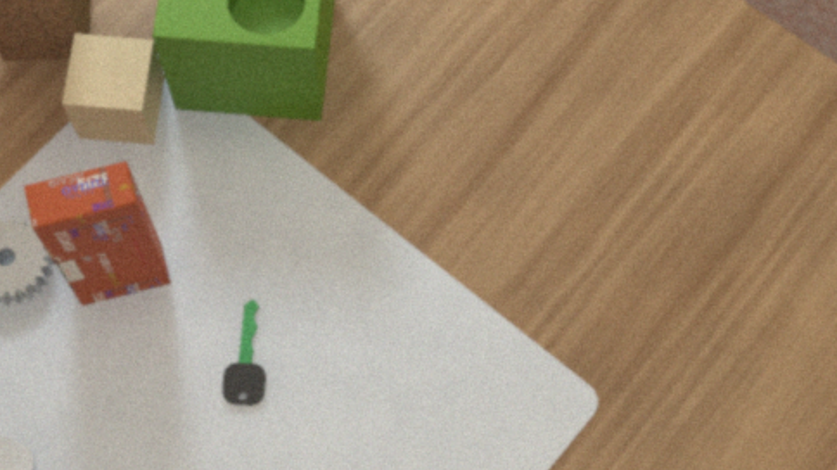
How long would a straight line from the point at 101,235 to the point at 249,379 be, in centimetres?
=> 10.6 cm
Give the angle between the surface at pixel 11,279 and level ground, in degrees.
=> 0 deg
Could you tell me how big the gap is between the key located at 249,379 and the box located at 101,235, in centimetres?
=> 3.8 cm
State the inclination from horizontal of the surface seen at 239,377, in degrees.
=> 0 deg
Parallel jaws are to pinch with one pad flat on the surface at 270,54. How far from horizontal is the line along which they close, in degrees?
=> 1 deg
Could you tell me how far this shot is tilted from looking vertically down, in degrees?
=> 22 deg
